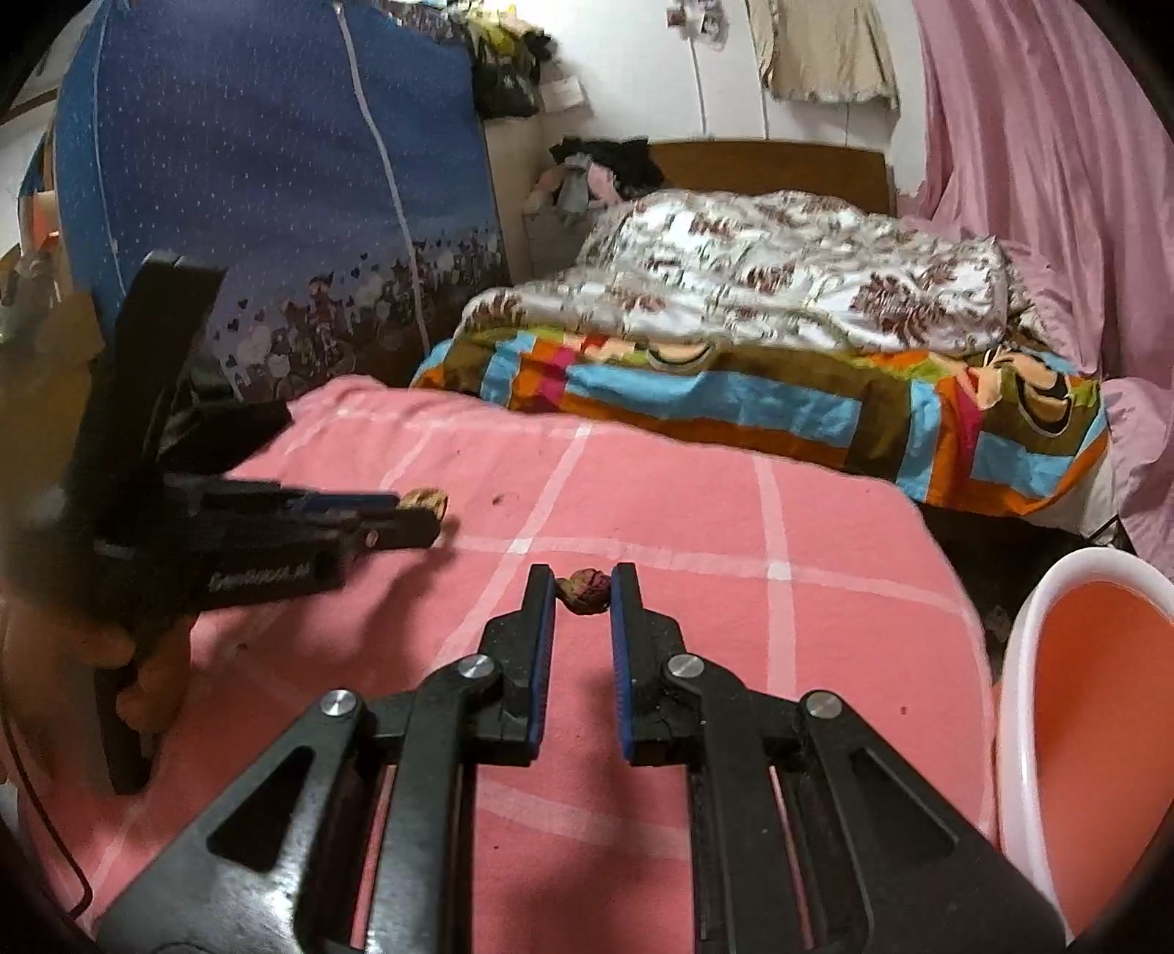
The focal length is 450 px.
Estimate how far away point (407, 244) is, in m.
1.148
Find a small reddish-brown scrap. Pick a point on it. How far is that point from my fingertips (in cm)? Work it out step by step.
Where the fingertips would meet: at (581, 591), depth ≈ 12.9 cm
Small reddish-brown scrap: at (585, 591), depth ≈ 12.1 cm
Forward = object depth - fingertip depth = 12.1 - 12.9 = -0.8 cm
Right of the fingertips ≈ 0.1 cm
Down from the fingertips ≈ -0.2 cm
Straight-line distance = √(forward² + right² + down²) = √((-0.8)² + 0.1² + (-0.2)²) = 0.8 cm
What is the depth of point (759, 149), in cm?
179.1
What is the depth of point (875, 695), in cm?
10.9
